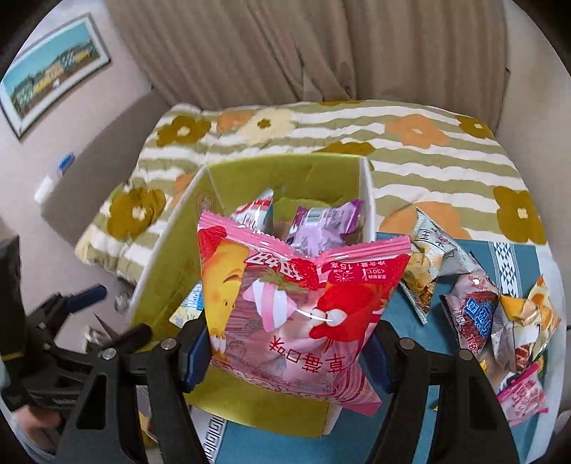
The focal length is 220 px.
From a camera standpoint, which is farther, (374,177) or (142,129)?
(142,129)

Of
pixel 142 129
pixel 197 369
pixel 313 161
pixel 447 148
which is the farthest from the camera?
pixel 142 129

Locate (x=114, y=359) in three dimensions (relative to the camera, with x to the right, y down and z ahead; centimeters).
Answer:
(-7.4, 5.0, 6.2)

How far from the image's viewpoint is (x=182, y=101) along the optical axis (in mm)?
1164

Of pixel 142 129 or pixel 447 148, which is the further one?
pixel 142 129

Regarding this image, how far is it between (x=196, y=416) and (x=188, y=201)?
0.33m

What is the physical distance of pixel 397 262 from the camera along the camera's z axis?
0.08 metres

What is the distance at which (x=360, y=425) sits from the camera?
194mm

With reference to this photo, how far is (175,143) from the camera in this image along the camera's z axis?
90.3cm

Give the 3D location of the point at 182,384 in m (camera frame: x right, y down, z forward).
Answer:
(-0.038, 0.052, 0.062)

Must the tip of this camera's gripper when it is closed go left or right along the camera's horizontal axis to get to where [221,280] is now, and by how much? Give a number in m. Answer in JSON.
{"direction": "left", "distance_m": 0.029}

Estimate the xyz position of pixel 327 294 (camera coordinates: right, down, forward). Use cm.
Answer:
(1.6, 2.0, 8.2)

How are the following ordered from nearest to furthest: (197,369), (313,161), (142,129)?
1. (197,369)
2. (313,161)
3. (142,129)

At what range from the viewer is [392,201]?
0.56 metres

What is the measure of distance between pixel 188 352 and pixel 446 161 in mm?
877

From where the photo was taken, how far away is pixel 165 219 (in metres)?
0.75

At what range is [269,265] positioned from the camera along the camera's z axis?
0.302ft

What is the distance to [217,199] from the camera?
0.33 meters

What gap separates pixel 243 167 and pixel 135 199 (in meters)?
0.74

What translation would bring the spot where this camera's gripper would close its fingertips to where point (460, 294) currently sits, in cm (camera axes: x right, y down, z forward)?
(20.3, 2.3, 6.0)

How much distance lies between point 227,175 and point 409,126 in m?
0.83

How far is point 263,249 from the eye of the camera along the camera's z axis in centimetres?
9.7

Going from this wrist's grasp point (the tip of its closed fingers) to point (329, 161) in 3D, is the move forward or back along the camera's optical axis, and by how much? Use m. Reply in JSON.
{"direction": "forward", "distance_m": 0.140}

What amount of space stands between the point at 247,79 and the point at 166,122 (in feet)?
1.77

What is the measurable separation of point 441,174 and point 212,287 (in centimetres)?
77.9

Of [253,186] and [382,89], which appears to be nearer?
[253,186]

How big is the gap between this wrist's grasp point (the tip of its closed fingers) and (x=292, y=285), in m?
0.05
